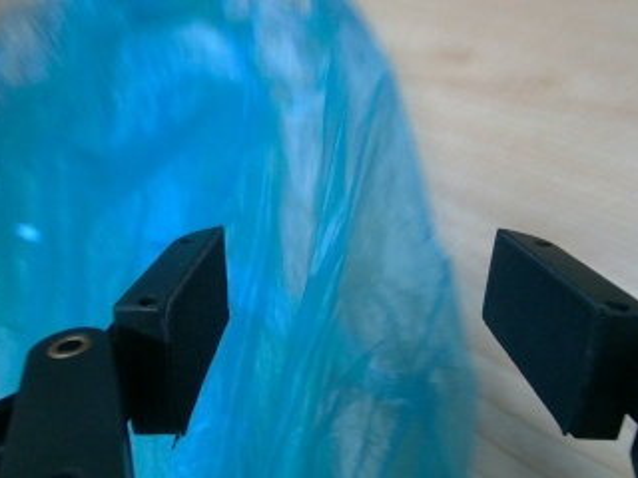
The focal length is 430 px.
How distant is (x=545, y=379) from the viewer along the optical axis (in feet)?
0.268

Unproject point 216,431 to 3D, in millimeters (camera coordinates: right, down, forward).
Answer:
(-34, 64, 144)

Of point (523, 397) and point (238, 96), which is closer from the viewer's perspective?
point (523, 397)

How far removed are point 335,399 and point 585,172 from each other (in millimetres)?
120

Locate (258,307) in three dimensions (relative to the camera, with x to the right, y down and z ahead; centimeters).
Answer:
(-2.2, 2.5, 16.0)

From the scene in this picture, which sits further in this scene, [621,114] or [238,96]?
[238,96]

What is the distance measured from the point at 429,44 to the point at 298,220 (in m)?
0.104

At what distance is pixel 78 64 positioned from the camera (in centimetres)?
24.6

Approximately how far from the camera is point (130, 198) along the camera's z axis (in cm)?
19.6

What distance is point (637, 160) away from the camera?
156 mm

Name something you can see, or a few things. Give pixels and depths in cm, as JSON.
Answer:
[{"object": "bag", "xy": [312, 299], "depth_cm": 15.7}]

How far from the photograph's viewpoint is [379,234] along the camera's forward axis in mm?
163

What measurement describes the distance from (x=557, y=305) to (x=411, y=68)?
14.7cm

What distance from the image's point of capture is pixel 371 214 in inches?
6.60

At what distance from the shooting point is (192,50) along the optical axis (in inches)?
9.07

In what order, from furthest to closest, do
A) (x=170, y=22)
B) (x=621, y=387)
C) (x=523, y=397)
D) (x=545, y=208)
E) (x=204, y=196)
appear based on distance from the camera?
(x=170, y=22), (x=204, y=196), (x=545, y=208), (x=523, y=397), (x=621, y=387)

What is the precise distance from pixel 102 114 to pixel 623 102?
0.237m

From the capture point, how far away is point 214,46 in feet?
0.750
